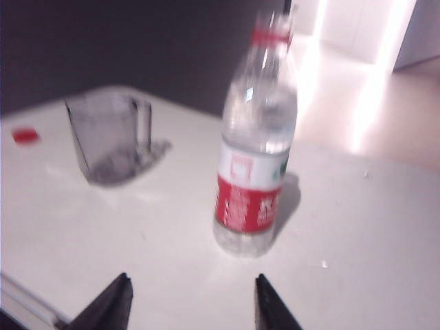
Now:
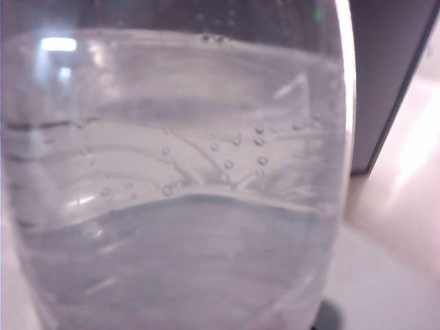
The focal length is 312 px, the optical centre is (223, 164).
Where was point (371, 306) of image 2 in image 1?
[288, 161]
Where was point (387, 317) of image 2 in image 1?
[297, 163]
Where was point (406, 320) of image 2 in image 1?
[307, 162]
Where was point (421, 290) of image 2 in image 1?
[312, 149]
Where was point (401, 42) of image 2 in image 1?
out of view
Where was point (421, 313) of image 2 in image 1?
[314, 158]
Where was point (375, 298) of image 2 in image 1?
[289, 157]
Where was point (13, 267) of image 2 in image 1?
[74, 190]
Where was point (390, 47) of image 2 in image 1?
out of view
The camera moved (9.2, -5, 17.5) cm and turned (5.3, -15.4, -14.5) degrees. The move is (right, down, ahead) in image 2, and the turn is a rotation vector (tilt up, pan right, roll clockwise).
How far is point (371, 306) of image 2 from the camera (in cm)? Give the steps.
Same point in image 1: (288, 161)
Lens distortion: small
Corrected for the turn = (288, 161) rotated by (-5.3, 15.4, 14.5) degrees = (378, 220)
Shift in y = 220 − 306 = -86 px
Pixels from centre = 220 − 164 = 56 px
Depth = (focal length × move down − pixels from centre × move ahead) ÷ shift = (312 × (-5) − 56 × 17.5) ÷ (-86) = (-1560 − 980) ÷ (-86) = -2540 ÷ (-86) = 29.5 cm
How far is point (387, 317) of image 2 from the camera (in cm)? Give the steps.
Same point in image 1: (297, 163)
Lens distortion: small
Corrected for the turn = (297, 163) rotated by (-5.3, 15.4, 14.5) degrees = (388, 225)
Shift in y = 225 − 317 = -92 px
Pixels from centre = 225 − 164 = 61 px
Depth = (focal length × move down − pixels from centre × move ahead) ÷ shift = (312 × (-5) − 61 × 17.5) ÷ (-92) = (-1560 − 1067.5) ÷ (-92) = -2627.5 ÷ (-92) = 28.6 cm
